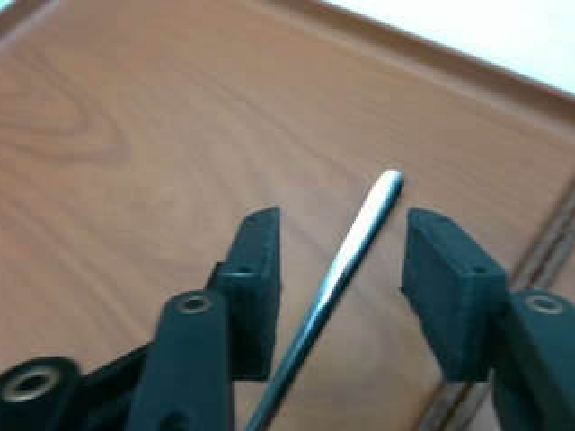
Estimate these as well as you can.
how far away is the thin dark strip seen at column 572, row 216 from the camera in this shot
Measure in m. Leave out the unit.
0.135
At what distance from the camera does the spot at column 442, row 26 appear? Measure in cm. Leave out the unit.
19.3
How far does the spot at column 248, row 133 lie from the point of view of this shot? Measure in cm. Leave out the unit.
18.4
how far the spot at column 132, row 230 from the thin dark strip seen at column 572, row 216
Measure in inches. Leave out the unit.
6.9
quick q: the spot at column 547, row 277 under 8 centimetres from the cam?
No
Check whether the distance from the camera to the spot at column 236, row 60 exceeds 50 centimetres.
No
